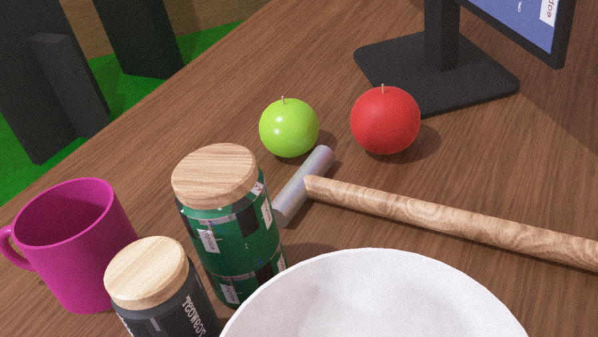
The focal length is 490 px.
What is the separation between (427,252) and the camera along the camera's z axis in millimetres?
453

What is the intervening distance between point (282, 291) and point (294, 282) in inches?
0.42

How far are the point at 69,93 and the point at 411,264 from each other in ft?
6.772

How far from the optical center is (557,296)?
1.301 feet

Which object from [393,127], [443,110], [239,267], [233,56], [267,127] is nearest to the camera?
[239,267]

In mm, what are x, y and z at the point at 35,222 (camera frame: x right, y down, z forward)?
(-248, 51, 465)

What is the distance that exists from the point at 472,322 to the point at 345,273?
93 millimetres

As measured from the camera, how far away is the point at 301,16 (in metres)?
0.943

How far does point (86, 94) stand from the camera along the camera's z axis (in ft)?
6.772

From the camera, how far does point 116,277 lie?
1.113ft

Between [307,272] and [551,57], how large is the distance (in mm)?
274

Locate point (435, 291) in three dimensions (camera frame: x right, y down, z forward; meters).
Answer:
(0.097, 0.087, 0.350)

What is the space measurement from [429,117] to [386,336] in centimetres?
32.5

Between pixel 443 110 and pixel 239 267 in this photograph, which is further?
pixel 443 110

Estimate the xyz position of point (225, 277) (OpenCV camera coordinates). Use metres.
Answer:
(-0.060, 0.090, 0.406)

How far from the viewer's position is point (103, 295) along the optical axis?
451 mm

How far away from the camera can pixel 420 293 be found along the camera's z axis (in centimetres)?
35.8

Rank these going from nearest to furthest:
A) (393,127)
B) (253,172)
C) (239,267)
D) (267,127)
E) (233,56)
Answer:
(253,172)
(239,267)
(393,127)
(267,127)
(233,56)

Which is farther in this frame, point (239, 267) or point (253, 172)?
point (239, 267)

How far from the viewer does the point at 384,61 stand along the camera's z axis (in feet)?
2.393

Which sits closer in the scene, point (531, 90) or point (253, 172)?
point (253, 172)

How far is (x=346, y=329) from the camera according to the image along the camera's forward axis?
1.236 feet

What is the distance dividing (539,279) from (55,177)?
1.897 feet
